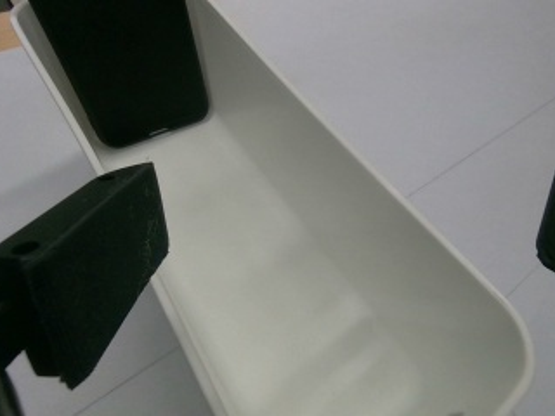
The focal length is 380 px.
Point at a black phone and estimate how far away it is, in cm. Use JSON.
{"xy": [122, 40], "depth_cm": 22.2}
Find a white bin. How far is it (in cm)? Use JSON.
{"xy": [339, 318], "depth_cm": 21.4}
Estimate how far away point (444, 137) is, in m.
0.31
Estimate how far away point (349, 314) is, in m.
0.22
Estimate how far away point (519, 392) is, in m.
0.11
